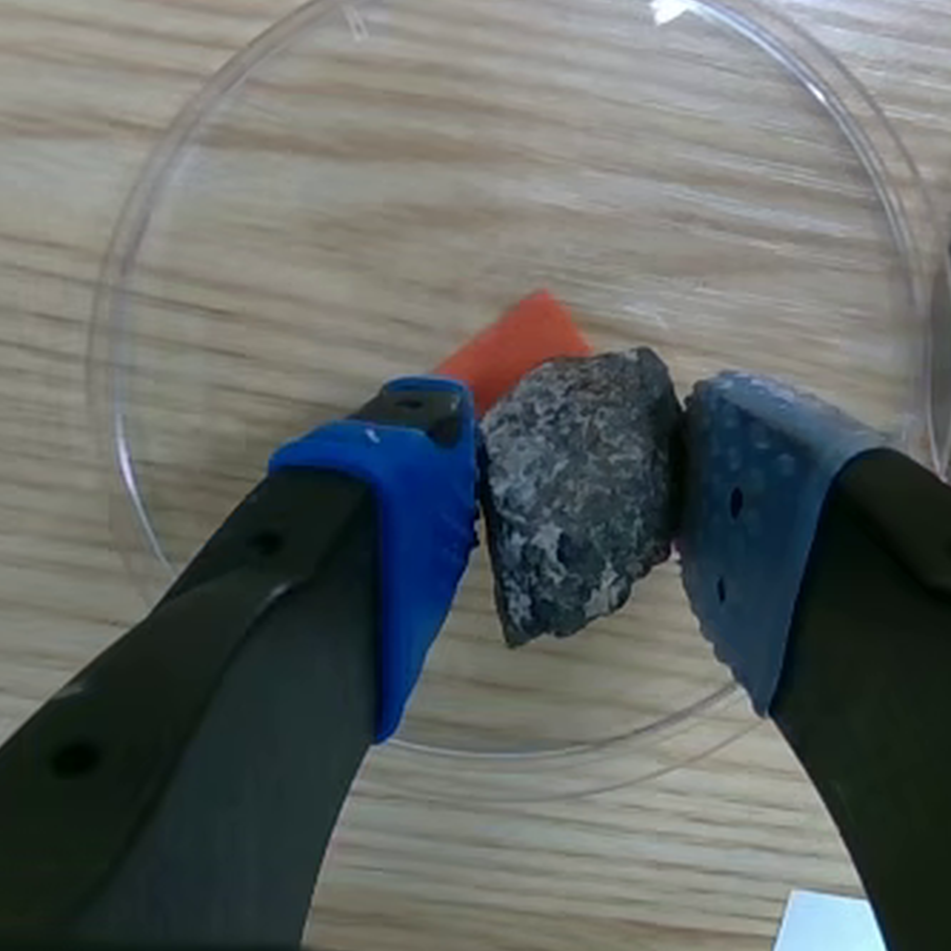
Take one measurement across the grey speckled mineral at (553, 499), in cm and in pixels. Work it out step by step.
Actual size ~ 2.5 cm
Edge pixels: (484, 509), (676, 483)
Size in the image = sqrt((676 - 484)**2 + (509 - 483)**2) = 194 px
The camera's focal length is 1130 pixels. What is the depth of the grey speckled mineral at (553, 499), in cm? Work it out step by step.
Depth = focal length * actual size / size in the image = 1130 * 2.5 / 194 = 14.6 cm
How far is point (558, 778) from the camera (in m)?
0.14
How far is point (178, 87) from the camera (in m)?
0.12
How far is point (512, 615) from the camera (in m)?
0.14
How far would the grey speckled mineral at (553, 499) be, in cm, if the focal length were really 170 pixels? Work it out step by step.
Depth = focal length * actual size / size in the image = 170 * 2.5 / 194 = 2.2 cm
